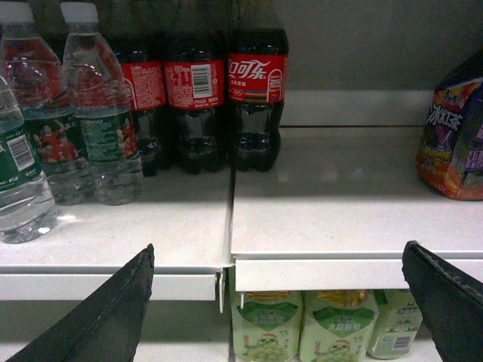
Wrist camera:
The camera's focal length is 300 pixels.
Question: What is the current distance between the fingertips and the purple packet seen at column 453, row 136 (cm)? Format: JSON
Answer: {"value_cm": 35.8}

